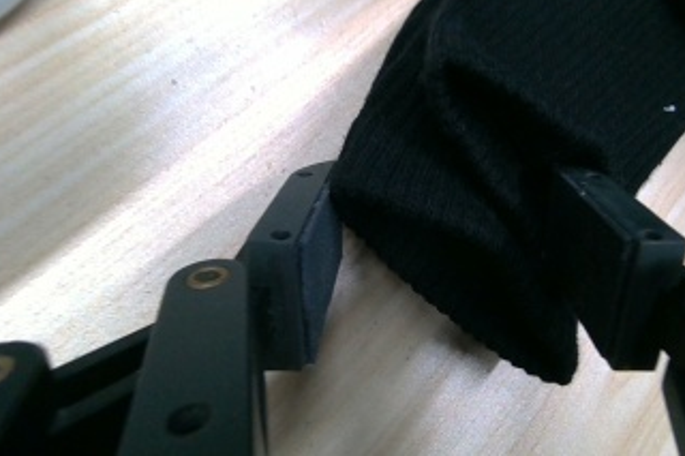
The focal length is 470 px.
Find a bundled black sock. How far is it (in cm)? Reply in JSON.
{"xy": [546, 73], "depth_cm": 10.4}
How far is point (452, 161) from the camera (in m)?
0.096
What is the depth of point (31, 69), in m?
0.101
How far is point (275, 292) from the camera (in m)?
0.071
